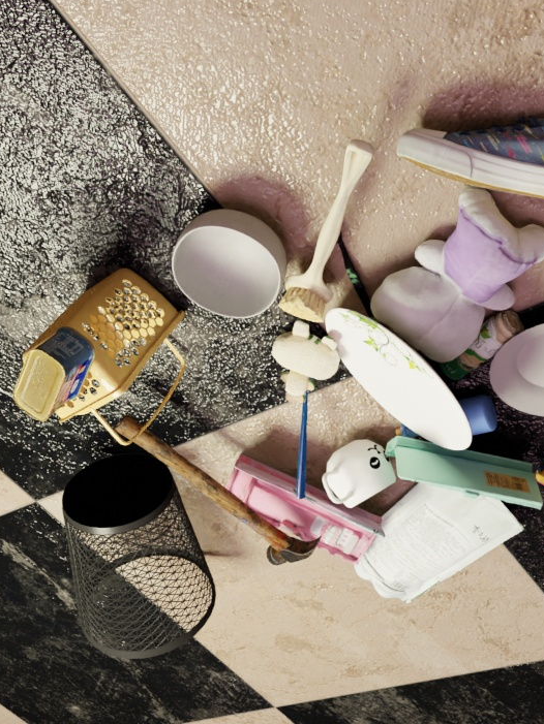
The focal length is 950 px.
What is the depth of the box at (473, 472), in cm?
121.7
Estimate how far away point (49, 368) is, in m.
1.039
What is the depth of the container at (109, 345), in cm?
118.3
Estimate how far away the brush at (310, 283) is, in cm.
103.8
